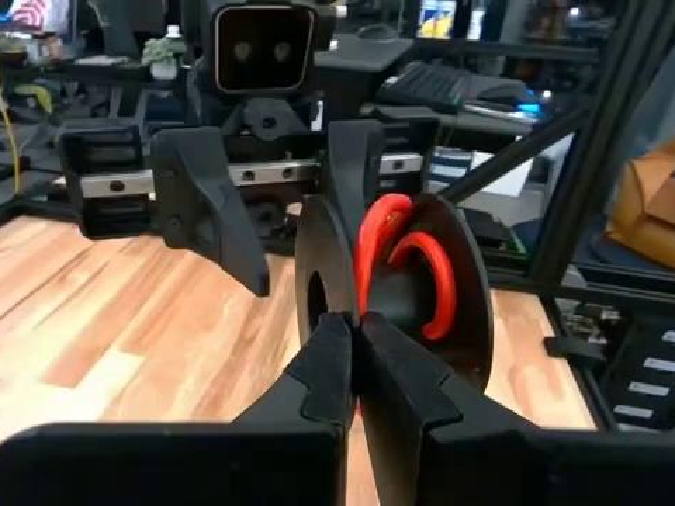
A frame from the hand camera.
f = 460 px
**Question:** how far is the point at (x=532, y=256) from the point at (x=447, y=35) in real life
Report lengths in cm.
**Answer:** I'd say 293.0 cm.

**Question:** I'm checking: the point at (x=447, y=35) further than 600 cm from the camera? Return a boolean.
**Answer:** false

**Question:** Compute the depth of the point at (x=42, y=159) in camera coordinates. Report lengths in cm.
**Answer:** Close to 298.2 cm.

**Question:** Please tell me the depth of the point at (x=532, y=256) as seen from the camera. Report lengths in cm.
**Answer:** The point at (x=532, y=256) sits about 58.6 cm away.

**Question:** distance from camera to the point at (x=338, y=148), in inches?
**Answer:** I'd estimate 8.1 in.

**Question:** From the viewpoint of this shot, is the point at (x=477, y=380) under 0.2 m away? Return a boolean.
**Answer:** true

